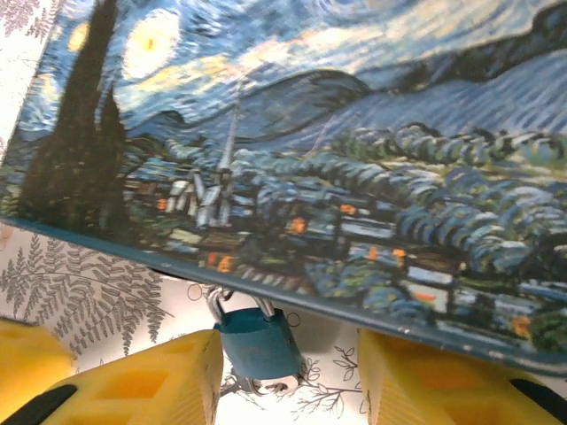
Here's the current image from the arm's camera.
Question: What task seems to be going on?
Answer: The gripper seems to be reaching for a small item on the table.

Question: Looking down from my wrist, is the small teal padlock at column 257, row 340 off to my left?
Answer: Yes

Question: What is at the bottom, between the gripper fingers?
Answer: It is a teal padlock with a metal shackle.

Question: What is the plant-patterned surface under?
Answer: The plant-patterned surface is under the padlock and the item with the starry night painting.

Question: how far do the fingers have to go forward to get to the small teal padlock at column 257, row 340
Answer: 13 millimeters

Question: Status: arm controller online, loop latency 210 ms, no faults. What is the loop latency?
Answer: 210 ms

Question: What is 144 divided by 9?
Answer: 16

